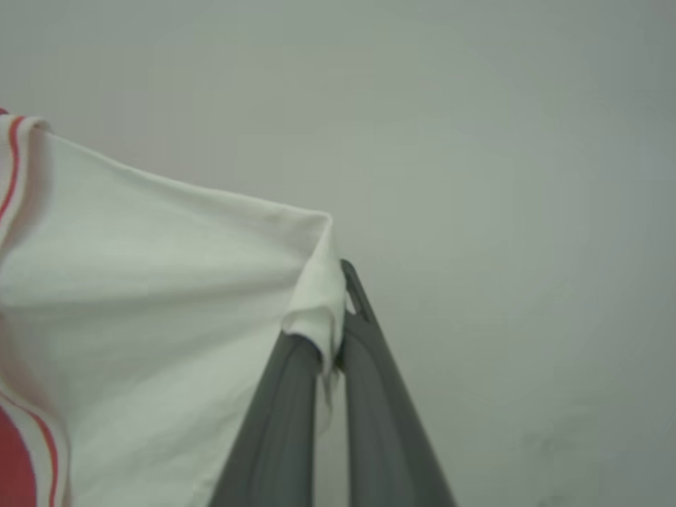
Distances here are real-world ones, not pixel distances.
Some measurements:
distance from the spot at (465, 444) to the spot at (625, 64)?
Best guess: 40.3 cm.
What is the depth value of the spot at (675, 94)?
Roughly 30.2 cm from the viewpoint.
The spot at (257, 101) to the spot at (675, 94), how far?
roughly 37.4 cm
Find the distance between the spot at (579, 91) and the camera.
29.3 cm or so.
What distance is the spot at (465, 444) from the camera at?
I'd say 38.1 cm.
The spot at (479, 245) — depth?
About 32.1 cm from the camera.
